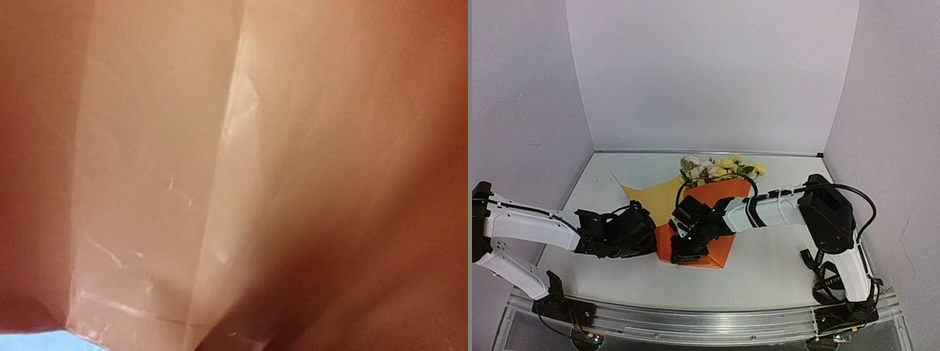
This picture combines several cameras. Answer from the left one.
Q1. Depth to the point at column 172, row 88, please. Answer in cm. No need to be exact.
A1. 10cm.

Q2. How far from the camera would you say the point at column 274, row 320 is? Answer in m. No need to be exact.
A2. 0.09m.

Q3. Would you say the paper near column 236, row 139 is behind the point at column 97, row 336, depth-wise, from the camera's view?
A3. No.

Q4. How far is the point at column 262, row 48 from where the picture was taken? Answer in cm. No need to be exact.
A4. 8cm.

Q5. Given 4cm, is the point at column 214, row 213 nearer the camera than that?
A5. No.

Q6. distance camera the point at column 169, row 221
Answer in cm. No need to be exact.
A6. 10cm.

